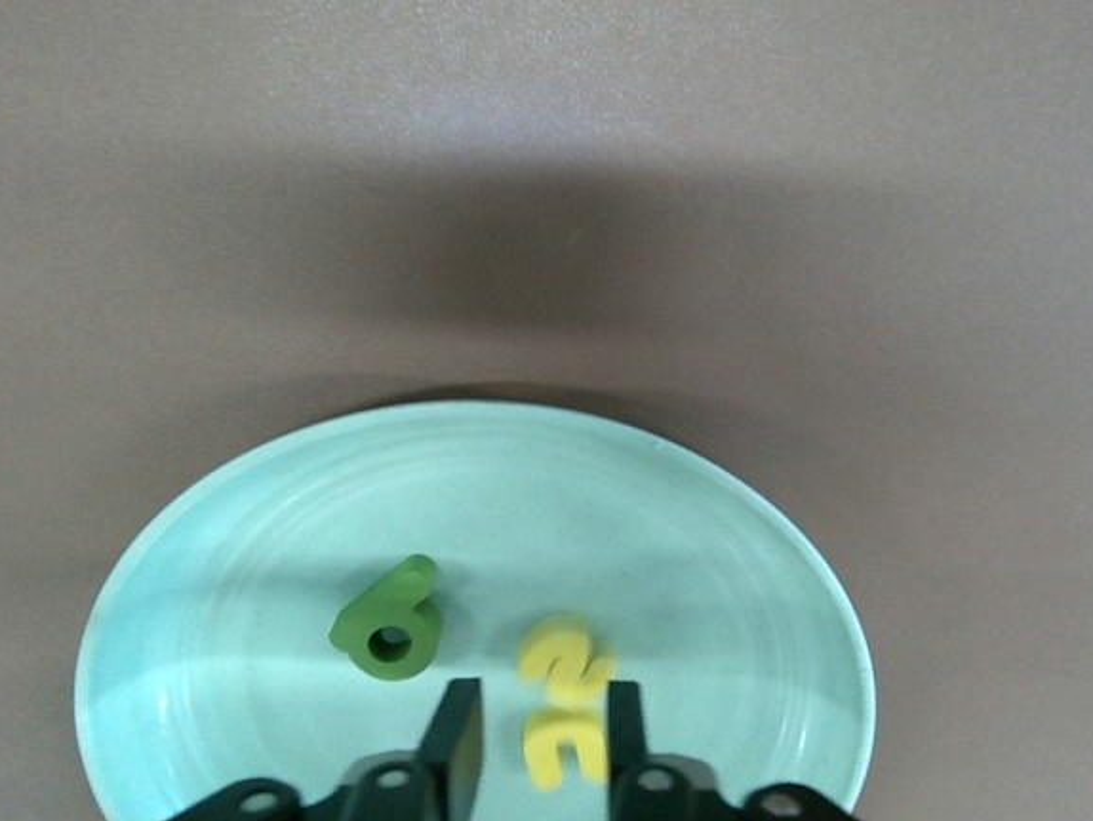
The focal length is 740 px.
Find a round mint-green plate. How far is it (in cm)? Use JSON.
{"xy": [214, 680], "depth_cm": 19.5}
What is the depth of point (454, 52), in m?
0.146
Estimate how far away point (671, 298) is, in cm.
16.8
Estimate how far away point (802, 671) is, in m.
0.195
